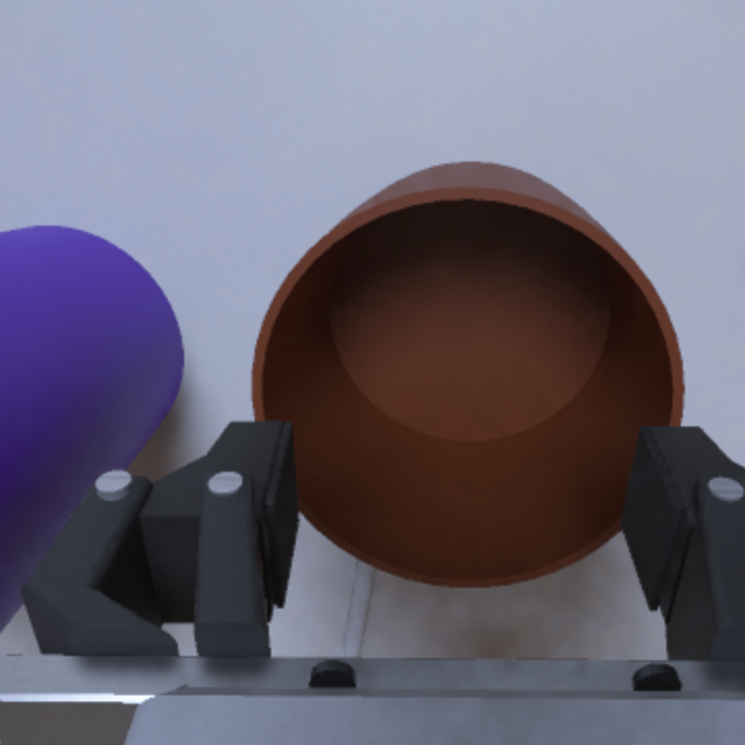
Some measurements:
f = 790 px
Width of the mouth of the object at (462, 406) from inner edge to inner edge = 8 cm
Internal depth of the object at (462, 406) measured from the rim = 7 cm
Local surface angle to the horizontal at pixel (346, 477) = 89 degrees
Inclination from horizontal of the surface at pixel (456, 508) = 89 degrees
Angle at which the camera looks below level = 68 degrees
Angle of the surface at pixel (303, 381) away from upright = 1 degree
